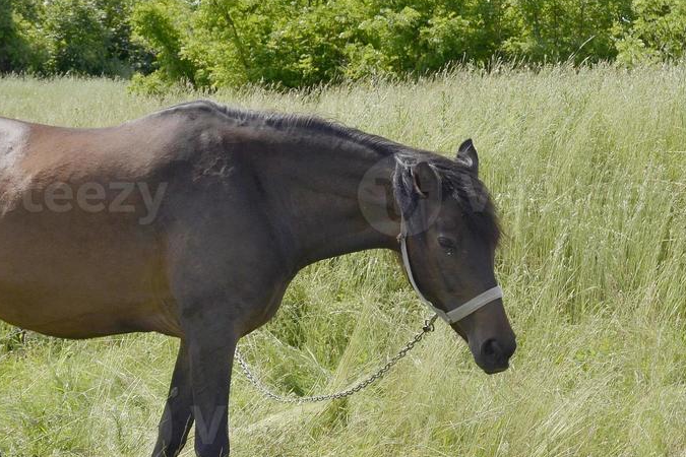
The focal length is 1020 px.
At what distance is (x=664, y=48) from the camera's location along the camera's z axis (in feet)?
44.4

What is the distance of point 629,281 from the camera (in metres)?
7.08

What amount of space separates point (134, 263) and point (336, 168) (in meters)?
0.93

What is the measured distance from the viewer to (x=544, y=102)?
8.89 m

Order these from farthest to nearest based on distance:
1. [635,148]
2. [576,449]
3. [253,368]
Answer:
[635,148] > [253,368] > [576,449]

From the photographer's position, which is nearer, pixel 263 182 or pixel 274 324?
pixel 263 182

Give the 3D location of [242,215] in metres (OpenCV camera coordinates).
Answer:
(-0.41, -0.05, 4.12)

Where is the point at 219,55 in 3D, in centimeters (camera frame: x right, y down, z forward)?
(-199, -278, 1633)

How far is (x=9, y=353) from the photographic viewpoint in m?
6.65

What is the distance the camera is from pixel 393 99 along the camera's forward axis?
957 cm

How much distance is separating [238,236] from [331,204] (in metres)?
0.41

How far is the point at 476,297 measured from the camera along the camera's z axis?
13.5 ft

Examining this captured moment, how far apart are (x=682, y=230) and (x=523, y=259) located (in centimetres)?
115

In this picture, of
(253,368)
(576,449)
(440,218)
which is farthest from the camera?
(253,368)

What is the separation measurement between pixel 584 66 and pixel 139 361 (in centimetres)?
664

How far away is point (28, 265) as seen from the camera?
4.27 m

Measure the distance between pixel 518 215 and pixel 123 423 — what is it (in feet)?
10.9

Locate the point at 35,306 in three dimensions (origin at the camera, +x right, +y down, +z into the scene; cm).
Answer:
(-134, 34, 433)

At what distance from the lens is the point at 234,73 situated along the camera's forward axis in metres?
16.2

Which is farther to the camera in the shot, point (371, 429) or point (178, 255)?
point (371, 429)

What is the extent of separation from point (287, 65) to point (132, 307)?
486 inches

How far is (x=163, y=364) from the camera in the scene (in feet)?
20.8

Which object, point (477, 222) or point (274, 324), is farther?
point (274, 324)
